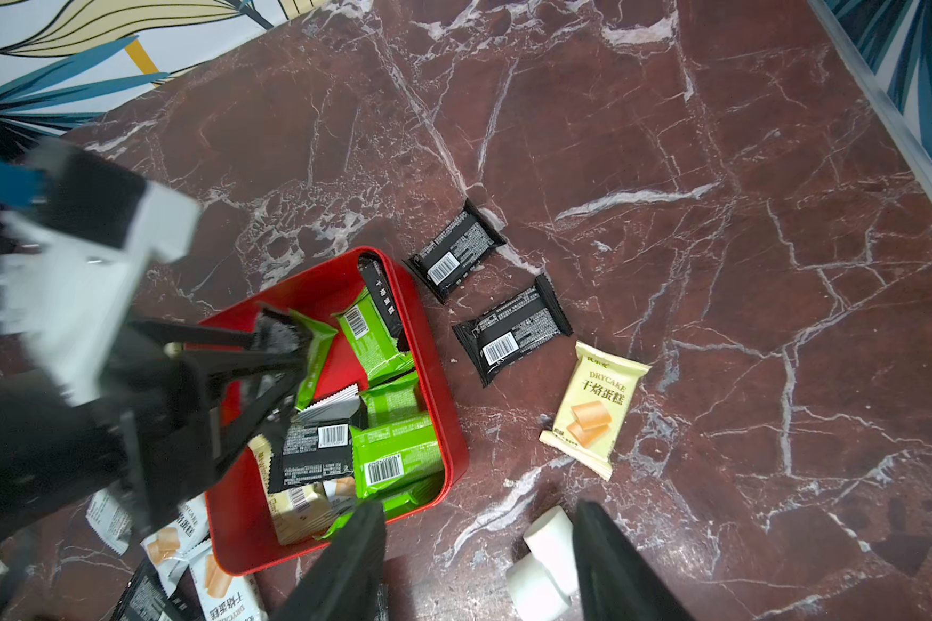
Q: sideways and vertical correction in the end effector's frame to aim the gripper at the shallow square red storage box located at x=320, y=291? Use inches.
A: Left 5.6 in, down 1.5 in
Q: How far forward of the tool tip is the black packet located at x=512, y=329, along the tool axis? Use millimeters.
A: Roughly 191 mm
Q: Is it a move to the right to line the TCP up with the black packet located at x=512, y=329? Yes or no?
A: Yes
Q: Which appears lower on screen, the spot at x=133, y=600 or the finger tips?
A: The spot at x=133, y=600
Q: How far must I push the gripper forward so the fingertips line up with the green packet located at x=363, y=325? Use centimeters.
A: Roughly 21.1 cm
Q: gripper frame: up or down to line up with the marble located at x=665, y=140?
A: Up
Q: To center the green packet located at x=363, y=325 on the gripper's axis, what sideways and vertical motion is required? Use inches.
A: Left 3.9 in, down 2.3 in
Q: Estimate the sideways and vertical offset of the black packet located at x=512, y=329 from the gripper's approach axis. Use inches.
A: Right 1.0 in, down 2.0 in
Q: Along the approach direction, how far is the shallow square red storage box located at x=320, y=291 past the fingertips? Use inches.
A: Roughly 9.1 in
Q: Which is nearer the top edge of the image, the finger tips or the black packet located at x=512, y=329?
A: The black packet located at x=512, y=329
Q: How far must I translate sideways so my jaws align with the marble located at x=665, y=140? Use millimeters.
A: Right 158 mm
